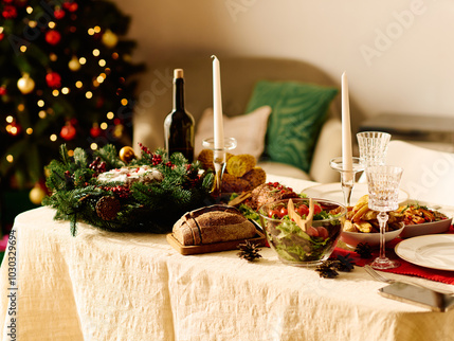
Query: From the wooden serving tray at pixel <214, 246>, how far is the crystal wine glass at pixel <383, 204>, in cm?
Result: Roughly 40.3 cm in a straight line.
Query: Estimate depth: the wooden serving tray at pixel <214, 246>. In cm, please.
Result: Maybe 226.3 cm.
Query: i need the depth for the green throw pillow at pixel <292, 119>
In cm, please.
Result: The camera is 428.3 cm from the green throw pillow at pixel <292, 119>.
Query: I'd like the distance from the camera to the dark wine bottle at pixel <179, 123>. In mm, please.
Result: About 2663 mm.
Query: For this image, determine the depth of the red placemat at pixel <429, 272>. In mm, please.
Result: It's roughly 2118 mm from the lens.
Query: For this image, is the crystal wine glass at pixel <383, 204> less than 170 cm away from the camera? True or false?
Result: false
